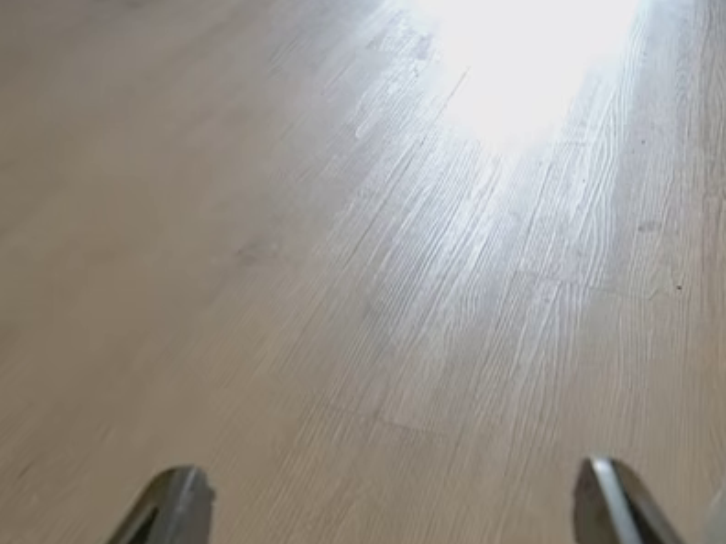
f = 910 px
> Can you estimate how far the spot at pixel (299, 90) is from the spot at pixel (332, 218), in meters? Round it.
0.38
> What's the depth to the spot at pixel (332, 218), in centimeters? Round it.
109
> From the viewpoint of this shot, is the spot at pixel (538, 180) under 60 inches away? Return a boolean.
true
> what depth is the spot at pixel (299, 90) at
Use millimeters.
1393
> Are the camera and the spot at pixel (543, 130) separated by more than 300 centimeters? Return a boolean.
false
